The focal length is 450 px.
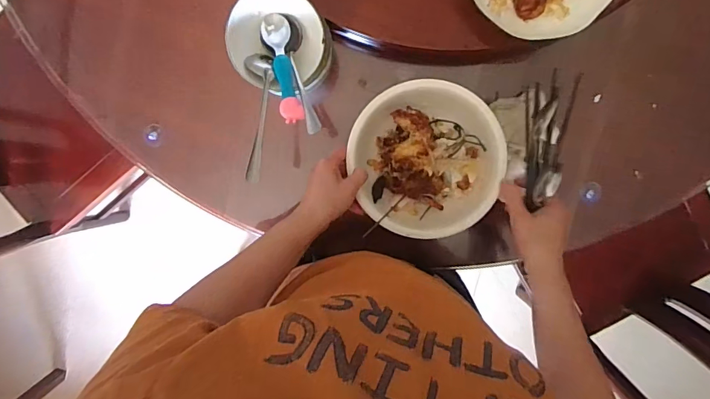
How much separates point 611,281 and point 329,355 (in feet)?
3.122

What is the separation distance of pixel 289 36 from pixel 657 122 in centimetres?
52.6

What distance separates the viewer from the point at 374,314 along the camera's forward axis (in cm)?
37.2

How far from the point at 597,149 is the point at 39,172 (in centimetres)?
119.2

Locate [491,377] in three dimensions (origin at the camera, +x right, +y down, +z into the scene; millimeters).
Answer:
(104, 135, 338)

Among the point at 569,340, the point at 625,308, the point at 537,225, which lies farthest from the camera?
the point at 625,308

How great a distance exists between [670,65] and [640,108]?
7.3cm

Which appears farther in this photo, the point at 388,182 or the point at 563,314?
the point at 388,182

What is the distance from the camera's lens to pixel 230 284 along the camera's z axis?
18.90 inches

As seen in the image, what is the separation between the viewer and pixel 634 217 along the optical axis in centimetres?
65.3

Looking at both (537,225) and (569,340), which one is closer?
(569,340)

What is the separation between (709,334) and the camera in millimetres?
847

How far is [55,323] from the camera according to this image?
1497 millimetres

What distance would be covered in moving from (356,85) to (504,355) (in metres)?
0.510

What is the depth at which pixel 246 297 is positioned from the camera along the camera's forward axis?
0.487 metres

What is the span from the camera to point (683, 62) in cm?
63.6

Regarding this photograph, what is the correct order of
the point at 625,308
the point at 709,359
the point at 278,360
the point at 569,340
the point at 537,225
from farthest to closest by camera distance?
1. the point at 625,308
2. the point at 709,359
3. the point at 537,225
4. the point at 569,340
5. the point at 278,360

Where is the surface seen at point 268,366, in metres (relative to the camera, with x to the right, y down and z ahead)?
(-0.059, 0.114, 0.304)

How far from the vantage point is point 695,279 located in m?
1.026

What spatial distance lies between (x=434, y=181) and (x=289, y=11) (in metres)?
0.283

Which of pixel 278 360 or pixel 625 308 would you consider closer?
pixel 278 360

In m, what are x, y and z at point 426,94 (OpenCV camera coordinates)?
(0.094, -0.139, 0.589)

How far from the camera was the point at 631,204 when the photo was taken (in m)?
0.649
